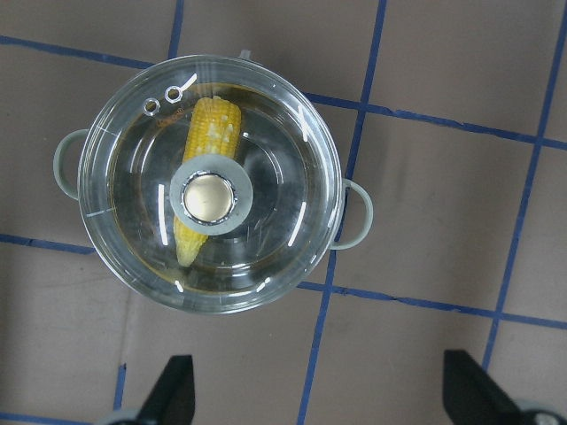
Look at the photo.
1. Are my finger tips less than 100 millimetres off from the corn located at <213, 133>? True or false?
false
2. Are my finger tips less than 100 millimetres off from the lid? True or false?
false
